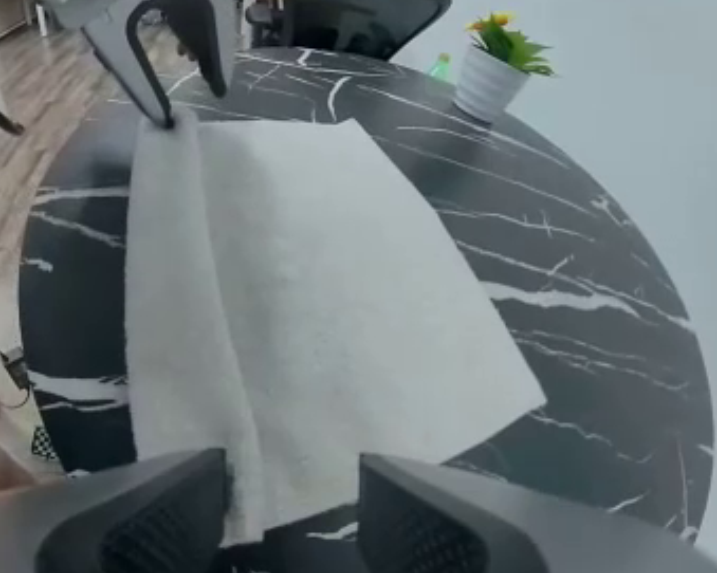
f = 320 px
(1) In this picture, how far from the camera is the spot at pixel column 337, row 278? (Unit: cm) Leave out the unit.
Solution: 19.0
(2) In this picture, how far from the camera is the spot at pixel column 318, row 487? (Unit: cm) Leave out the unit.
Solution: 11.9
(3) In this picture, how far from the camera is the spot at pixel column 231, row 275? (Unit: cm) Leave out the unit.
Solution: 16.6
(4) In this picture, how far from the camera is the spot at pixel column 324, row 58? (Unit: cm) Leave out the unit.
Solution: 47.2
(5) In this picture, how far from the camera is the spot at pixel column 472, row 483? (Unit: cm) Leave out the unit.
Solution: 8.2
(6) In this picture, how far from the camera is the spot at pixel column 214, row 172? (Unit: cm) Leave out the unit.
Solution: 21.4
